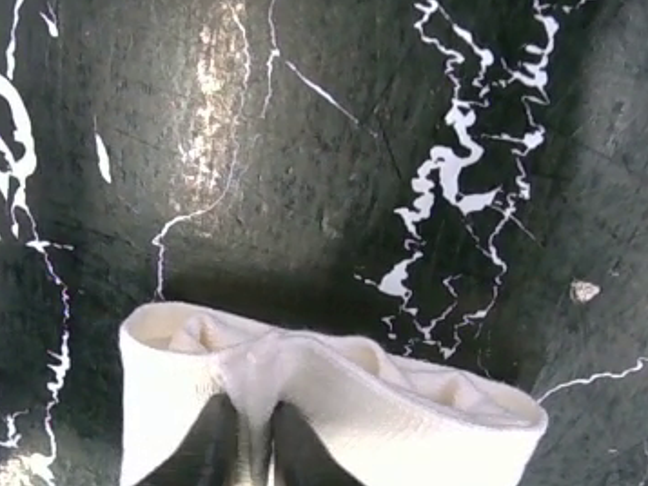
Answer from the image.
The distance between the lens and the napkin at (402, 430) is 138 mm.
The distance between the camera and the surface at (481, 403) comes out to 144 mm.
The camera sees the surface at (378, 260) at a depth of 149 mm.
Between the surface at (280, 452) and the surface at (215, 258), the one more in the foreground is the surface at (280, 452).
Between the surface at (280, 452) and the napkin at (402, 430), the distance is 33 mm.
